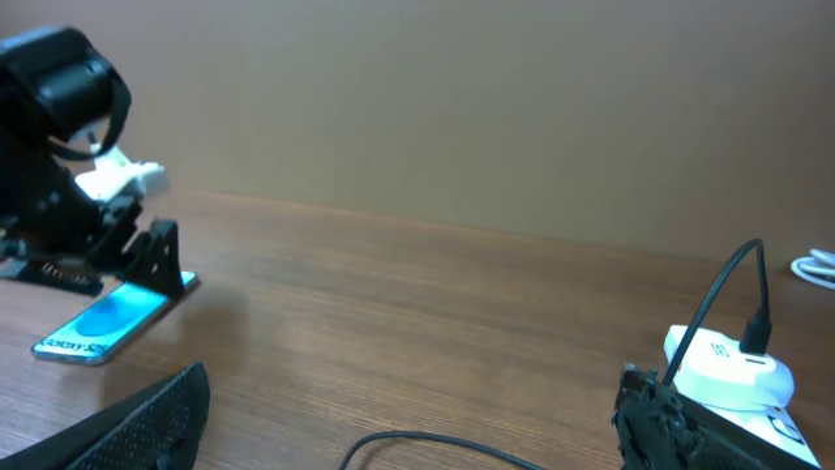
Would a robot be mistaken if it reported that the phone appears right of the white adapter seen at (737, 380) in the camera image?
yes
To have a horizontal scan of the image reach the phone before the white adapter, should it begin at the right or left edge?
left
